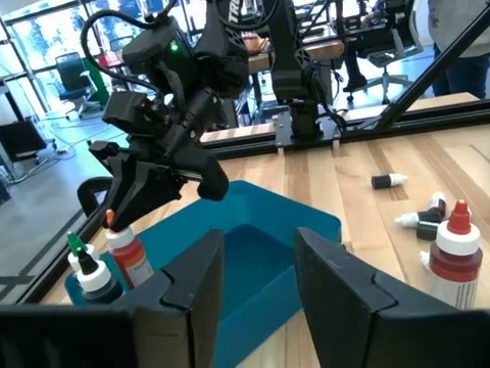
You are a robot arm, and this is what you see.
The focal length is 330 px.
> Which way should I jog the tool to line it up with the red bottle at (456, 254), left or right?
right
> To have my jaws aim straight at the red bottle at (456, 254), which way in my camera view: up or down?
down
